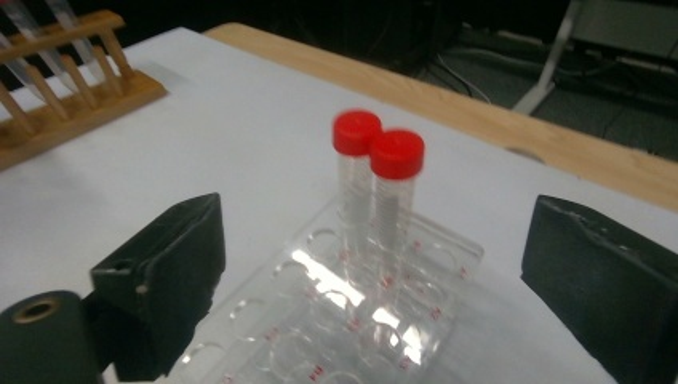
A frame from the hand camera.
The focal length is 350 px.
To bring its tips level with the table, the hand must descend 12.4 centimetres.
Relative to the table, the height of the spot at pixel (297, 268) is 6.7 centimetres.
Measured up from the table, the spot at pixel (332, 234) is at 6.7 centimetres.
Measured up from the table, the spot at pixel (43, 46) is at 8.0 centimetres.
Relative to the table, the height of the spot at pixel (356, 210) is 8.2 centimetres.
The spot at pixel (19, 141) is 1.6 centimetres above the table.
